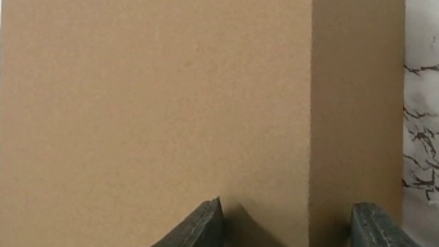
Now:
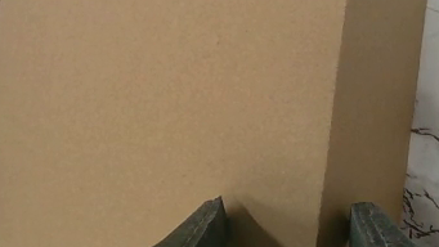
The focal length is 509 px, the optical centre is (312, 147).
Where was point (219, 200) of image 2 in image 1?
moved
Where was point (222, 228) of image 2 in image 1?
on the gripper
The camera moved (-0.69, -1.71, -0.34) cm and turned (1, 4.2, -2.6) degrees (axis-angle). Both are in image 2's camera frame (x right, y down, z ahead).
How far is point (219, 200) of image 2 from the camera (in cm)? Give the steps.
In image 1: it moved, so can't triangulate
Estimated depth ≈ 14.6 cm
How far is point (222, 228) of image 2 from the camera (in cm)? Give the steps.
In image 1: it moves with the camera, so can't triangulate
Estimated depth ≈ 13.2 cm
